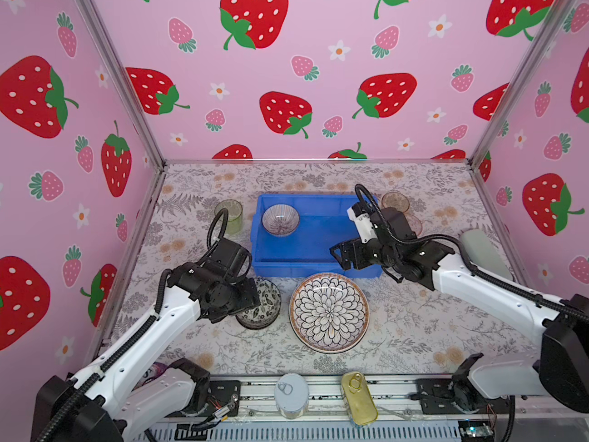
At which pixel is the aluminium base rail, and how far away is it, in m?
(227, 412), 0.729 m
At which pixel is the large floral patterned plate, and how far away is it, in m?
(329, 313), 0.866 m
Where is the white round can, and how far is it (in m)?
(291, 389), 0.717 m
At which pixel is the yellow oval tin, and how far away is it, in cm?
(362, 402), 71.1 cm
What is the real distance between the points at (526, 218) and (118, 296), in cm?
121.9
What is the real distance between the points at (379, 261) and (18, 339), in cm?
74.0
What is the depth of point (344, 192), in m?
1.16
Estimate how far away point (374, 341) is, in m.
0.84
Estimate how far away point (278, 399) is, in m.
0.71
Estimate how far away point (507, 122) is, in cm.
110.3
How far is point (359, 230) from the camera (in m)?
0.76
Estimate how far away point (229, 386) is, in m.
0.77
